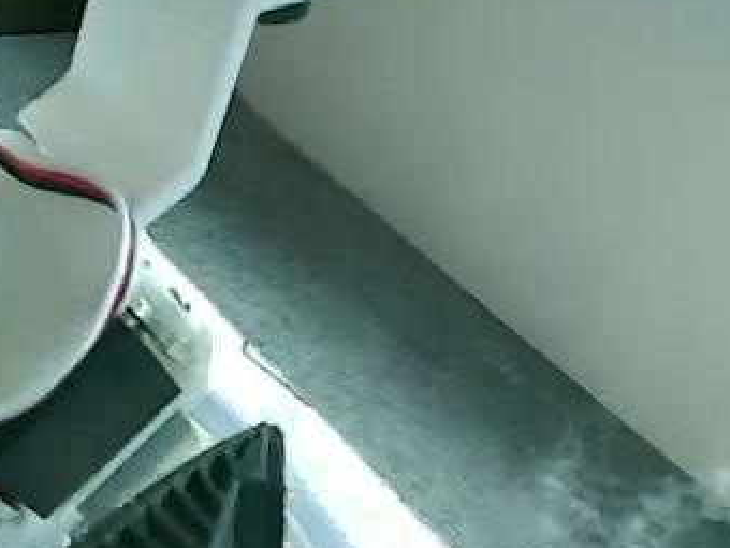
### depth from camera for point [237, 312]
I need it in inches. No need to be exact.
21 in

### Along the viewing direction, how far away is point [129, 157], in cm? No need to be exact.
15 cm

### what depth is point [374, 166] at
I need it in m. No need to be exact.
0.66 m

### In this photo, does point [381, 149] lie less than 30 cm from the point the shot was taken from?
No

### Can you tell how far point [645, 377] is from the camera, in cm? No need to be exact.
54 cm

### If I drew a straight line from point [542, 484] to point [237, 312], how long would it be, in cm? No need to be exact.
19 cm

